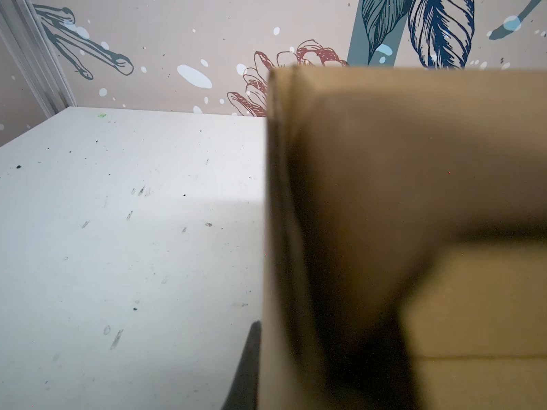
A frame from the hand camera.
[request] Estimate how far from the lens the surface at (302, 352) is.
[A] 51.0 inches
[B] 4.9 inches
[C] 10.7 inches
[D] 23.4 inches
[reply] [B]
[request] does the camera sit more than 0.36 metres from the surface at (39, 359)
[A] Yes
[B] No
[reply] [B]
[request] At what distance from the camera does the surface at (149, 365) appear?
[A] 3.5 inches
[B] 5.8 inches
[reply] [B]
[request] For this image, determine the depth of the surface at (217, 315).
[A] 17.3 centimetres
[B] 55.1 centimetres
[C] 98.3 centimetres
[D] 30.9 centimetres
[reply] [A]
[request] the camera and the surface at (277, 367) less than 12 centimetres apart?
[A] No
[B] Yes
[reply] [B]
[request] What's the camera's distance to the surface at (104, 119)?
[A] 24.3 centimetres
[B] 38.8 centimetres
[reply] [B]
